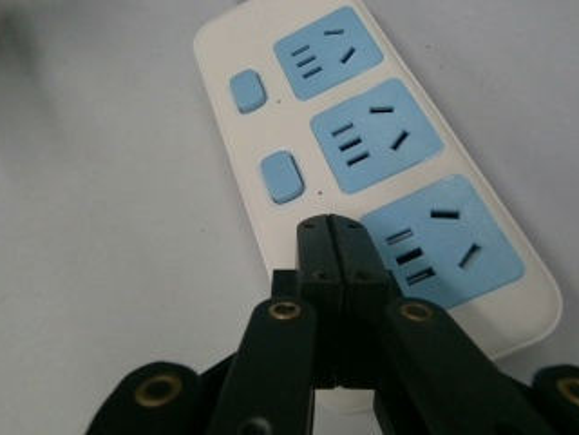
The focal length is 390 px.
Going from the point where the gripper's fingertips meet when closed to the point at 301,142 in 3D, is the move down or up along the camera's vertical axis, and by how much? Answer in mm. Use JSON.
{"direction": "up", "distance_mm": 32}

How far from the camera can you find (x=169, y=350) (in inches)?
6.07

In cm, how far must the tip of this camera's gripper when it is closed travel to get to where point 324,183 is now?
2.3

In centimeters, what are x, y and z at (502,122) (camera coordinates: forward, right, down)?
(14.9, 8.1, -3.6)

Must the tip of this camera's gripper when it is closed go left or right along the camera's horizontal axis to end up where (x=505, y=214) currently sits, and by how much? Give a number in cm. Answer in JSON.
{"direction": "right", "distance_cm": 5.1}

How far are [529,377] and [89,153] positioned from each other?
217 mm

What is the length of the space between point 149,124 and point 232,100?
71 mm

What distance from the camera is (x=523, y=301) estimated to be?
0.327ft

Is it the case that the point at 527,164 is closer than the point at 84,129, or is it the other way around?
the point at 527,164

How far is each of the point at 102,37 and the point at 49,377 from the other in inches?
7.82

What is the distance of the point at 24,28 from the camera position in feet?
0.909

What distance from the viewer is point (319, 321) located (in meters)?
0.075

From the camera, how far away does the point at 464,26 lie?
169 mm

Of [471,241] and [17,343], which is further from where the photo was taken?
[17,343]

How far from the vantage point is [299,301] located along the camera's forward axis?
2.83 inches

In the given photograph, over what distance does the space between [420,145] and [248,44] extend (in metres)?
0.085

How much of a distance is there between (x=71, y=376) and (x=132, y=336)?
3.2 cm

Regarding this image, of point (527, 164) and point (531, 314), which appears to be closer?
point (531, 314)

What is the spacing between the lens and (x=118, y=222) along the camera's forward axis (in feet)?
0.609

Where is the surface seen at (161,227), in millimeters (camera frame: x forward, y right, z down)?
(177, -57, 4)

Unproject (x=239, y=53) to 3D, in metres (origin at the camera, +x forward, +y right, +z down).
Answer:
(0.161, -0.020, -0.067)

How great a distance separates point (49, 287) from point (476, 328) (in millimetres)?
181

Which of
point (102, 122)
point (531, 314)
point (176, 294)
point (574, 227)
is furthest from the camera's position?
point (102, 122)

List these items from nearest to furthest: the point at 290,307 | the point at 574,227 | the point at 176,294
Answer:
the point at 290,307 < the point at 574,227 < the point at 176,294

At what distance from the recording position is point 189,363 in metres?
0.150

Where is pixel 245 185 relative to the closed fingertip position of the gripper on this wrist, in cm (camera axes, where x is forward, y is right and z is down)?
(2.5, -2.4, -1.8)

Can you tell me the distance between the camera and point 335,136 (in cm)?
13.3
